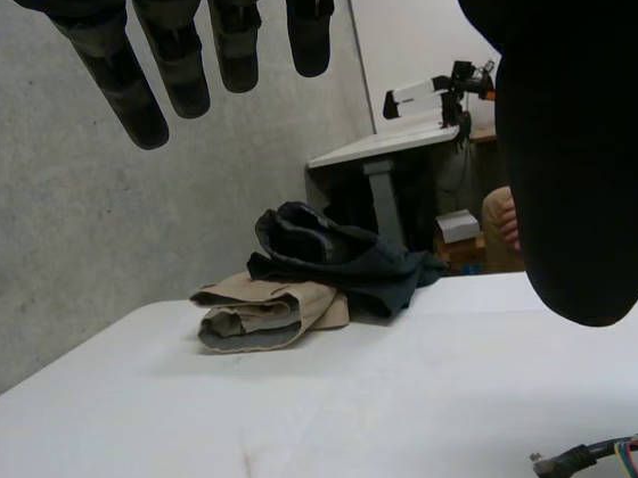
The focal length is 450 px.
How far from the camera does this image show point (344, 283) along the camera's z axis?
599mm

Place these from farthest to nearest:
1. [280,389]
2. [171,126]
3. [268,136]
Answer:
[268,136], [171,126], [280,389]

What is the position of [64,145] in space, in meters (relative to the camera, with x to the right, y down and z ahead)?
(-0.474, -0.175, 0.836)

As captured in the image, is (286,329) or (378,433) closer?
(378,433)

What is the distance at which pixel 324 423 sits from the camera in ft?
1.405

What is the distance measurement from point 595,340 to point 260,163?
1.204m

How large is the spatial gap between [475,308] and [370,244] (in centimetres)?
16.2

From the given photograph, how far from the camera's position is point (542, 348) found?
1.499 feet

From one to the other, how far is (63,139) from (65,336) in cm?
36.3

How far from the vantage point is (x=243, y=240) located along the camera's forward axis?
1.351 metres

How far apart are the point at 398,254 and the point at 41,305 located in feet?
1.994

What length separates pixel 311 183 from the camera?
1.867m

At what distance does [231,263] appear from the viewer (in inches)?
50.45

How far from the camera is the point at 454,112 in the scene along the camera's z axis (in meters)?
1.976

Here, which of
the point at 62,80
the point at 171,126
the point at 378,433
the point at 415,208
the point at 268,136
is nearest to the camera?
the point at 378,433

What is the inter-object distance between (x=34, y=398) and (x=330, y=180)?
5.171 feet

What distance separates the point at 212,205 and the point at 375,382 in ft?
2.845

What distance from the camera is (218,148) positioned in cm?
128.5

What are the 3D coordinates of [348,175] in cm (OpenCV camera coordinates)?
(13.2, -28.7, 203.6)

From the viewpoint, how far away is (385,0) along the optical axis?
2.483 metres

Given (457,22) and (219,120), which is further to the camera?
(457,22)

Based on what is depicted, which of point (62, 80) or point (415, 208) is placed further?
point (415, 208)

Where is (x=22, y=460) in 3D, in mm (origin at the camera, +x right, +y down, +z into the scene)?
(-329, 246, 490)
